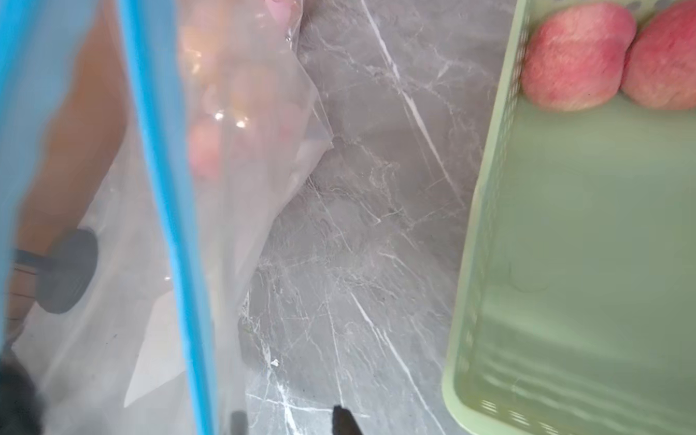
For my depth test, please say which of the spot at pixel (519, 224) and the spot at pixel (420, 123) is the farther object. -> spot at pixel (420, 123)
Estimate how far from the lens the spot at pixel (429, 71) is. (in cm) -> 36.8
At what distance from the camera does the peaches seen at (578, 55) appear in cm? -> 26.5
